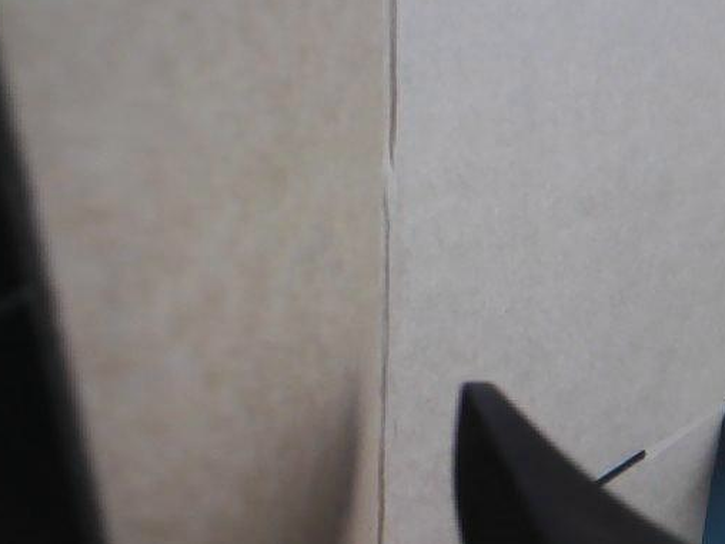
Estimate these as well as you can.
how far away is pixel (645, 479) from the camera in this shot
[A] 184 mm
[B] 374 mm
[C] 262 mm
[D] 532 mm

[C]

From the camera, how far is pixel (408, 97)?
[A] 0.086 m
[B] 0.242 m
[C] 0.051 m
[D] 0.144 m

[D]

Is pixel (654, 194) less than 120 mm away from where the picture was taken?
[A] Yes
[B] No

[B]

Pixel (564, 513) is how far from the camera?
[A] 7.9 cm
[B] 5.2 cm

[A]

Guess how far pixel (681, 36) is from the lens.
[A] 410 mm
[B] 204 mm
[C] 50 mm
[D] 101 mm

[B]

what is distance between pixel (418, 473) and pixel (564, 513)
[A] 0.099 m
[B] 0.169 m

[A]

